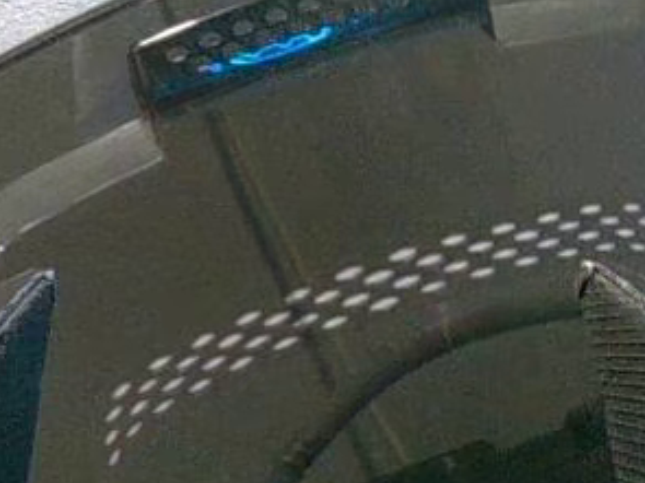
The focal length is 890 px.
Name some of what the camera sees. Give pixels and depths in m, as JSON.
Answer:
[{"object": "lid", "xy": [377, 208], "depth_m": 0.377}]

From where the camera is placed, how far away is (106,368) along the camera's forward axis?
35.9cm

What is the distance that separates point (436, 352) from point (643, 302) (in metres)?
0.300

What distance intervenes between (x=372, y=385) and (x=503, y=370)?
0.060m

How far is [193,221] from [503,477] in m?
0.182

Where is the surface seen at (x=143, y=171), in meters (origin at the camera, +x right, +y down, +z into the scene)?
(-0.070, -0.027, 0.345)

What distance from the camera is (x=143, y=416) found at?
0.369 metres

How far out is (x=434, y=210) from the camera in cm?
38.5

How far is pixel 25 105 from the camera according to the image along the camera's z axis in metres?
0.334

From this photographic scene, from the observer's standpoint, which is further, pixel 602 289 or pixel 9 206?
pixel 9 206

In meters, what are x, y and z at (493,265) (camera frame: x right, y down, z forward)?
(0.072, 0.010, 0.400)

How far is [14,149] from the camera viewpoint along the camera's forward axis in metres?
0.336

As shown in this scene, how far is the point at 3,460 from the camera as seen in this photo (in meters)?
0.086

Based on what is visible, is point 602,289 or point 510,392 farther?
point 510,392

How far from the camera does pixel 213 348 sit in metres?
0.370

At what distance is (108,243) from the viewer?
1.142ft

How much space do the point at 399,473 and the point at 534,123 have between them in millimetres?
161
